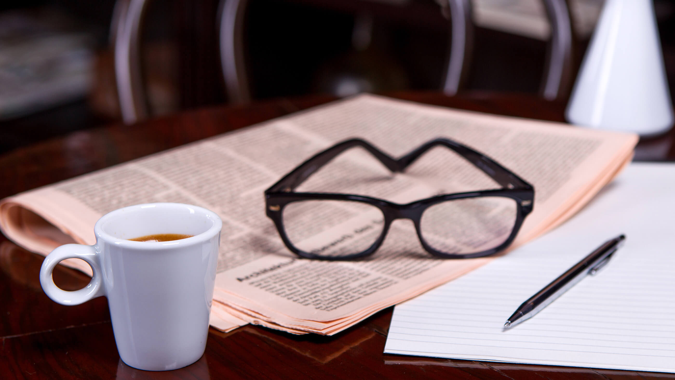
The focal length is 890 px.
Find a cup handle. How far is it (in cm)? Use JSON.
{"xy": [75, 294], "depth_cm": 37.0}
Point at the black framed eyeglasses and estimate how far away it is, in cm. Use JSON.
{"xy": [376, 215], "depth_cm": 51.9}
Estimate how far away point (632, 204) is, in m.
0.54
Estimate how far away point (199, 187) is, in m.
0.52
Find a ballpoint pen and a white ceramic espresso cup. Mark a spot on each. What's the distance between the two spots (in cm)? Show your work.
Ballpoint pen: pixel (565, 281), depth ≈ 43.0 cm
White ceramic espresso cup: pixel (149, 281), depth ≈ 35.1 cm
Difference in the image plane ≈ 18.4 cm
Depth difference = 43.0 - 35.1 = 7.9 cm
Total distance = sqrt(difference in the image plane^2 + depth difference^2) = sqrt(18.4^2 + 7.9^2) = 20.0 cm
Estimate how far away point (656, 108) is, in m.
0.64
